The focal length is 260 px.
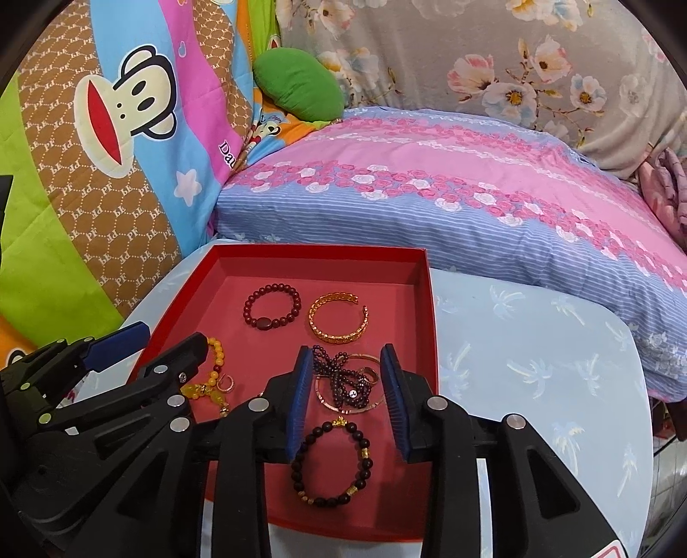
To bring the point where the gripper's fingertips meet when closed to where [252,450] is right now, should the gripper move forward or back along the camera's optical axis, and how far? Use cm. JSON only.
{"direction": "back", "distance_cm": 7.2}

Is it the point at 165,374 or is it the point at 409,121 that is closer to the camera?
the point at 165,374

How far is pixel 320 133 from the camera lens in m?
0.66

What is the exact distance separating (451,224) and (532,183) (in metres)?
0.28

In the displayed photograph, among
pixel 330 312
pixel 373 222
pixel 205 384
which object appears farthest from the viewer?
pixel 373 222

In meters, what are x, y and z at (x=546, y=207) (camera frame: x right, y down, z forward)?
(0.341, -0.137, 0.339)

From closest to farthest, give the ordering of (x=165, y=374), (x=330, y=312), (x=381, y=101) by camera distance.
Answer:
(x=165, y=374) → (x=330, y=312) → (x=381, y=101)

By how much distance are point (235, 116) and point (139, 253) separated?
372mm

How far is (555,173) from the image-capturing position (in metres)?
0.47

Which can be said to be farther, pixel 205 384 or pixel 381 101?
pixel 381 101

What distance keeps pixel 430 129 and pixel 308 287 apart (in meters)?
0.66

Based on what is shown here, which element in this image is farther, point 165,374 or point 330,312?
point 330,312

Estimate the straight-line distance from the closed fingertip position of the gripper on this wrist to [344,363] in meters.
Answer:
0.09

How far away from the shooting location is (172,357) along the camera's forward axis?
10.9 centimetres

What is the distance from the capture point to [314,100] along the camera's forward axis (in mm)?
660

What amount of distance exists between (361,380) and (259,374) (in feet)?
0.30

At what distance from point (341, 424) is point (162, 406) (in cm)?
14.0

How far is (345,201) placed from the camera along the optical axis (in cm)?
35.6

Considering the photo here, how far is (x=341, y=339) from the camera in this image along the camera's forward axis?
235 mm

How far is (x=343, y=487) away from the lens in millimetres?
147

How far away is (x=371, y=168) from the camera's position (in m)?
0.44

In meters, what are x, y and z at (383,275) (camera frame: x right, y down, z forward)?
(0.041, -0.014, 0.279)

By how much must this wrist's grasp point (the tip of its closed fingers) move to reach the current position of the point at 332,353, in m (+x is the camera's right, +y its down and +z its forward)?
(-0.012, 0.021, 0.102)

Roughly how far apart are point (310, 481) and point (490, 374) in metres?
0.17

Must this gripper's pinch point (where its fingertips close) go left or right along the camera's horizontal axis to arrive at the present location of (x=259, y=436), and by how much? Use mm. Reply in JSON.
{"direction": "left", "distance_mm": 26}

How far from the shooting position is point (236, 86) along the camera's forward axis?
45.2 centimetres

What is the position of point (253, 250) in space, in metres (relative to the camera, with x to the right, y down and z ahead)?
(-0.102, -0.043, 0.283)
